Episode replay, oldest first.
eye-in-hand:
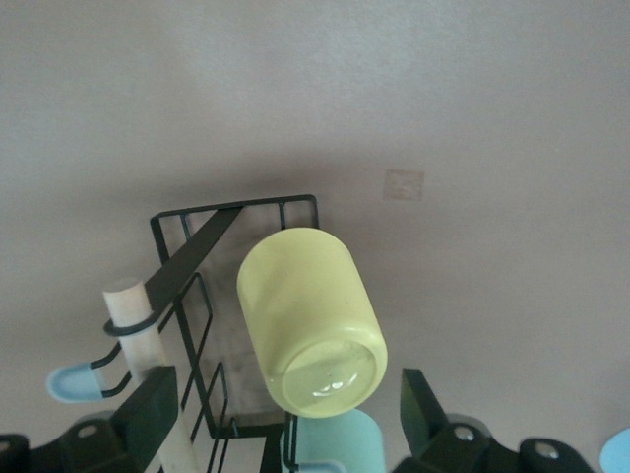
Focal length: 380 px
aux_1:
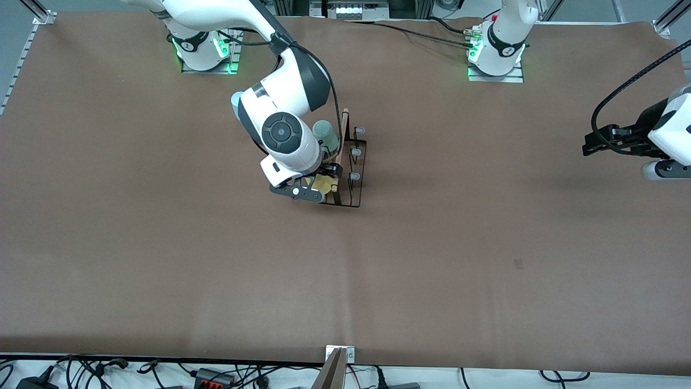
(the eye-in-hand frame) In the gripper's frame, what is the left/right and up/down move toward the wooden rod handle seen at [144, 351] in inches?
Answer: 2.1 to the left, then 0.8 up
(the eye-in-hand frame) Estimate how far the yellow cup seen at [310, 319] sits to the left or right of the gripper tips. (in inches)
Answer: 0.3 to the right
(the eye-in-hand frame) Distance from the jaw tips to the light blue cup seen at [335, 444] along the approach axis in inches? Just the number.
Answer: 2.7
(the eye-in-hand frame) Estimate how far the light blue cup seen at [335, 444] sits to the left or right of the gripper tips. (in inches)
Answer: 0.9 to the right
